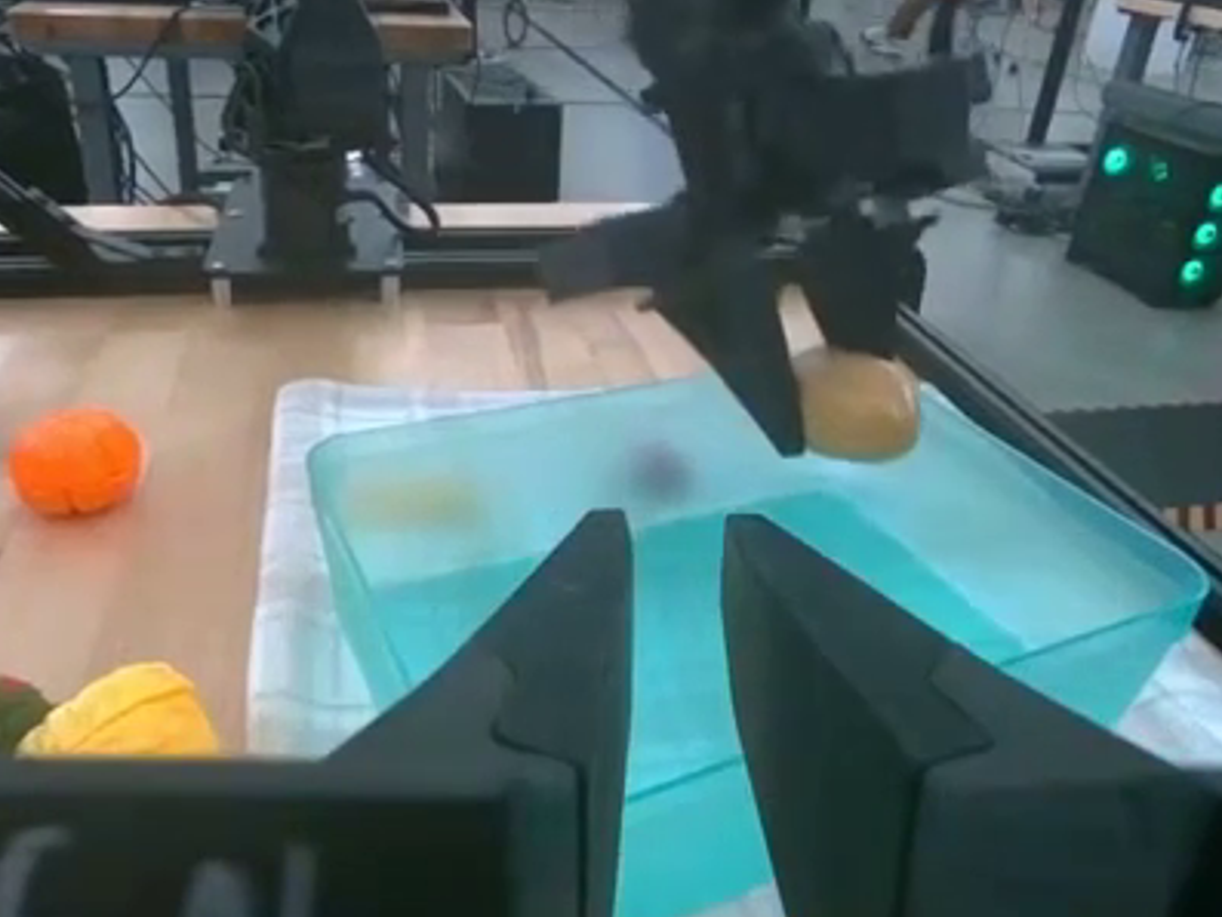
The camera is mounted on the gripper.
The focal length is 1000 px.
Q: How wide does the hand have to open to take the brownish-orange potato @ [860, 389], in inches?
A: I'd say 1.6 inches.
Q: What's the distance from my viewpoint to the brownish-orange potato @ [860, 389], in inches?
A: I'd say 14.5 inches.
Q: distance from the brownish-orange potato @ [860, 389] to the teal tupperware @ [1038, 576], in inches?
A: Best guess: 4.1 inches.
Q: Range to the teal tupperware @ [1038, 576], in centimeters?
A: Its depth is about 38.4 centimeters.
